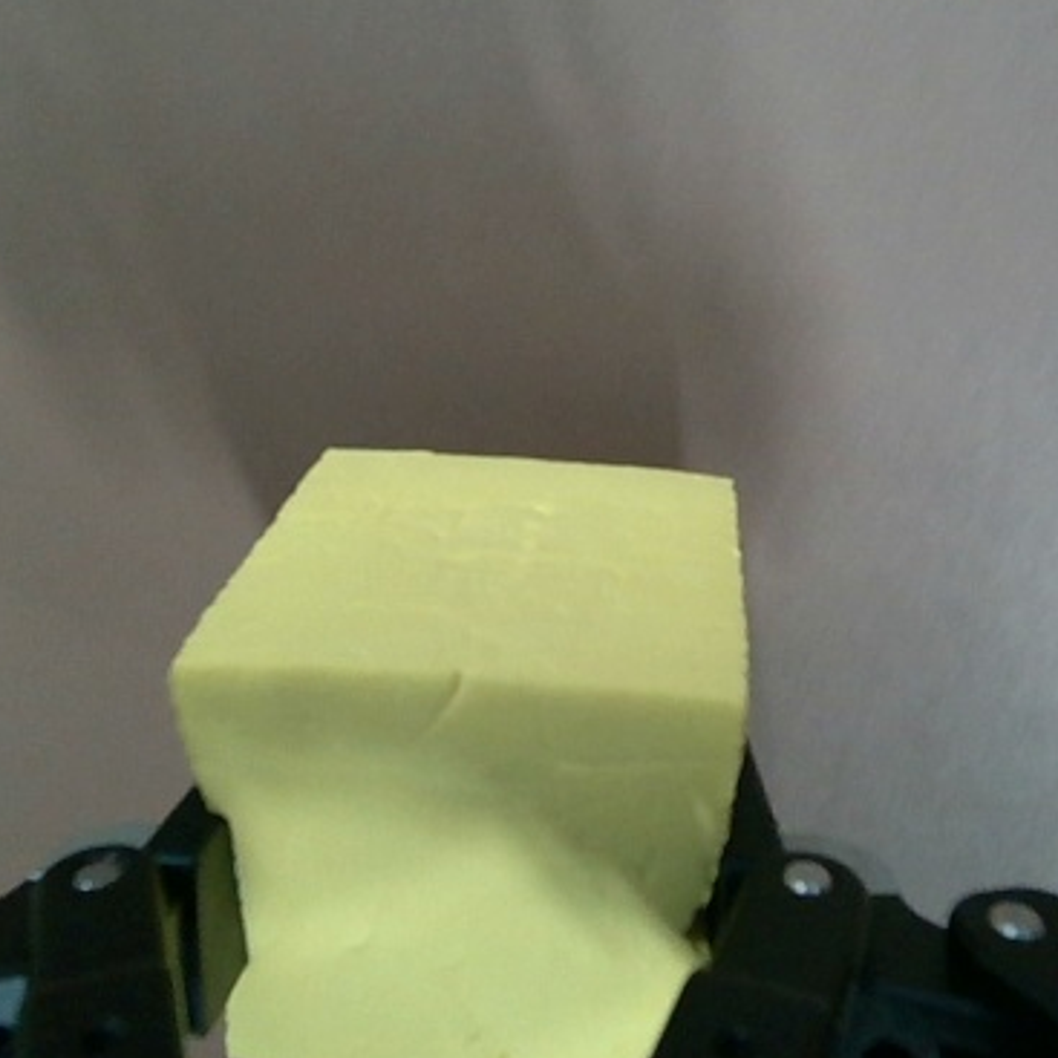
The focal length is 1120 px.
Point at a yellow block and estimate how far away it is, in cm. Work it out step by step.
Pixel: (459, 690)
Endpoints: (191, 758), (739, 758)
Size in pixels = 739 - 191 = 548 px
Physical size ≈ 5.9 cm
Distance = focal length · physical size / size in pixels = 1120 · 5.9 / 548 = 12.1 cm
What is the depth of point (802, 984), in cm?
9.3
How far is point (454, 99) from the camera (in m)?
0.185
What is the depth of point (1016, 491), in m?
0.183
